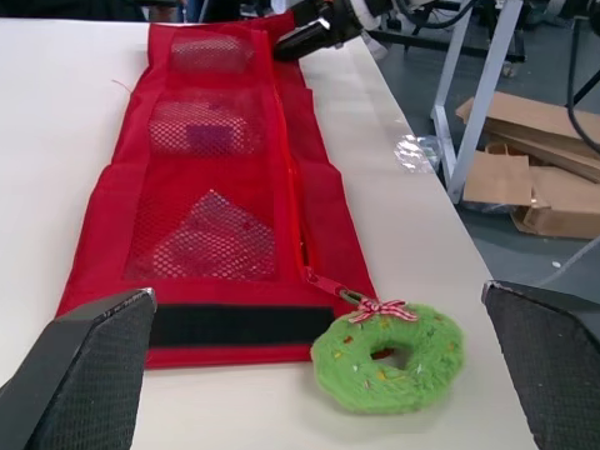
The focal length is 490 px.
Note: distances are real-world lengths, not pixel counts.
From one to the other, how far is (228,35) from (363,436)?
1.444ft

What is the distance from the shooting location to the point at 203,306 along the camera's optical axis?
259 mm

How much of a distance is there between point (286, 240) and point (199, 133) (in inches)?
5.16

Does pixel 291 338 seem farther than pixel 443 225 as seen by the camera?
No

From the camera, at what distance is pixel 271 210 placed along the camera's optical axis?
32.2 cm

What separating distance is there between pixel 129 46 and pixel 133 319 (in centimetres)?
55.2

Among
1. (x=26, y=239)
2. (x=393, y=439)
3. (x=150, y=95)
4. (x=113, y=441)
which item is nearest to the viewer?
(x=113, y=441)

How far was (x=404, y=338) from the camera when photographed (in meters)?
0.248

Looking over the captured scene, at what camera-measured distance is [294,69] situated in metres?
0.514

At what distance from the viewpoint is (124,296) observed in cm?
9.1

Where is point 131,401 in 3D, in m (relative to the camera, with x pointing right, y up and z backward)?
(-0.030, -0.032, -0.085)

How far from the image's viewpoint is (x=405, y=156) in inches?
16.65

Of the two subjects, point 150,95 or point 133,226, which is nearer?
point 133,226

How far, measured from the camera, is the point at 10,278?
10.39 inches

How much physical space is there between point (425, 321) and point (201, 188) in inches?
6.76

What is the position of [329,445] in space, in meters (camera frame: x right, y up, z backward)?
(0.013, -0.097, -0.211)

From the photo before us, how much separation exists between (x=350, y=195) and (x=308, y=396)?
0.178 meters

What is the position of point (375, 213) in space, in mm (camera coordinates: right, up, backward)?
(53, 8, -355)

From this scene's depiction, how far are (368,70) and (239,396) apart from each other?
43.2cm

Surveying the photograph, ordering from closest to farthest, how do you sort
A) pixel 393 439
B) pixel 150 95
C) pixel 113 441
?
pixel 113 441, pixel 393 439, pixel 150 95

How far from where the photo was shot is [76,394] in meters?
0.064

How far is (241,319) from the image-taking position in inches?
10.12

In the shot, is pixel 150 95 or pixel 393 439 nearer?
pixel 393 439
